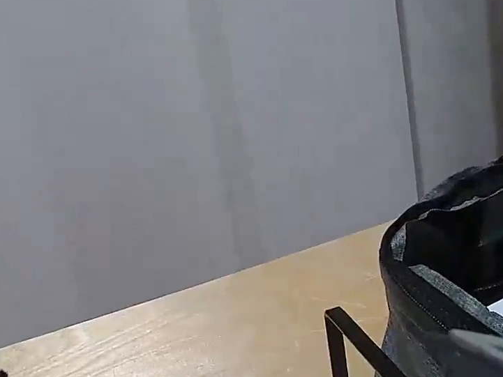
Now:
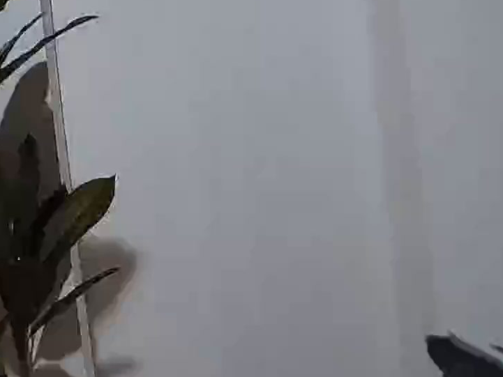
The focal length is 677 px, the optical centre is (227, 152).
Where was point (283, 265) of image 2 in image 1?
[95, 93]
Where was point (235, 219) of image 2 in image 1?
[41, 52]
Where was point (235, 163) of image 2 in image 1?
out of view
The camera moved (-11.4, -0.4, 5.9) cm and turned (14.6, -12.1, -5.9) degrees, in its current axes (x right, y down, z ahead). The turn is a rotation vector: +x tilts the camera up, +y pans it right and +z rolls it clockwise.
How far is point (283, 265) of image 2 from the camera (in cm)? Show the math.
In image 1: (95, 93)
Lens distortion: small
Without the rotation = (95, 93) rotated by (-14.6, 12.1, 5.9) degrees = (237, 261)
Disparity in x = 237 - 283 = -46 px
Pixels from centre = 237 - 227 = 10 px
Depth = (focal length * move right - pixels from centre * move ahead) / disparity = (677 * (-11.4) - 10 * 5.9) / (-46) = (-7717.8 - 59) / (-46) = -7776.8 / (-46) = 169.1 cm
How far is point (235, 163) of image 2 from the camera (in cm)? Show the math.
In image 1: out of view, so can't triangulate
Depth ~ 167.7 cm
